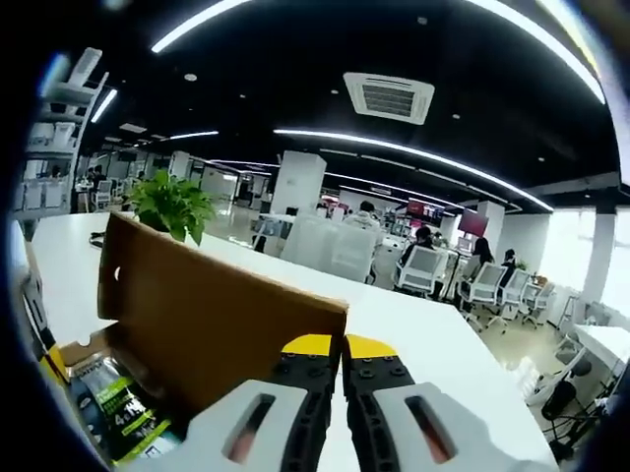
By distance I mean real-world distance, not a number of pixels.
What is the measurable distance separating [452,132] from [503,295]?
2.434 metres

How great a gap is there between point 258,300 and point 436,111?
9.417 ft

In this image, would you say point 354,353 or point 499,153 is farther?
point 499,153

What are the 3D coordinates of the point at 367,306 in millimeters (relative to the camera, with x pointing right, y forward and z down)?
(130, 707, 239)

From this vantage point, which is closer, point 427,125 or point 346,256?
point 346,256

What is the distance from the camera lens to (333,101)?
2.438m

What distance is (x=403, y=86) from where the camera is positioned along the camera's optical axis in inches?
62.88

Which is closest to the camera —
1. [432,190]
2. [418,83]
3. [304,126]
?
[418,83]

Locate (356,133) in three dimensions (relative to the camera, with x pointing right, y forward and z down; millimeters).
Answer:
(448, 3272, -1866)

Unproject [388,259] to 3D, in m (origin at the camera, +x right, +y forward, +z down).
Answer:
(0.824, 2.907, 0.281)

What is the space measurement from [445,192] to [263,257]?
16.298ft

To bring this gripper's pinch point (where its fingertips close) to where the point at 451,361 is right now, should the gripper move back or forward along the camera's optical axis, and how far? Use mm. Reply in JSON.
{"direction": "forward", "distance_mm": 289}

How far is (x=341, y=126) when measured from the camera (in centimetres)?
313.9

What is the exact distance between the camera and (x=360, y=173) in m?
4.600

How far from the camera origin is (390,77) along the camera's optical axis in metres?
1.518

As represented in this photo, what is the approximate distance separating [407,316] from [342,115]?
9.988 feet

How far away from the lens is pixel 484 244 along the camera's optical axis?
2.177 m

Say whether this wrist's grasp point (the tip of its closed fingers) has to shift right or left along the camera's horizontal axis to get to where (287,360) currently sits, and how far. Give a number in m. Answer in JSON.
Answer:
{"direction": "left", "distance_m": 0.030}

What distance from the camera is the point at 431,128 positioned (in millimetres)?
2435

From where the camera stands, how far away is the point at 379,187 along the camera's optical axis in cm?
451.5

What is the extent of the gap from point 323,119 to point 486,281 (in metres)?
3.462

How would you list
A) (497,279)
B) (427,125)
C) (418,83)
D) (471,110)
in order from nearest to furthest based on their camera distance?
(418,83) < (471,110) < (497,279) < (427,125)

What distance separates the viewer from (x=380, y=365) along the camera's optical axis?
7.3 centimetres

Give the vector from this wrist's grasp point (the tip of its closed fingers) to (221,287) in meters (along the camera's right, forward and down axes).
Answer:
(-0.089, 0.002, -0.021)

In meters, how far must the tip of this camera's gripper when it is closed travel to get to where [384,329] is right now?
0.502

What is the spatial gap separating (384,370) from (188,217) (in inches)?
28.17
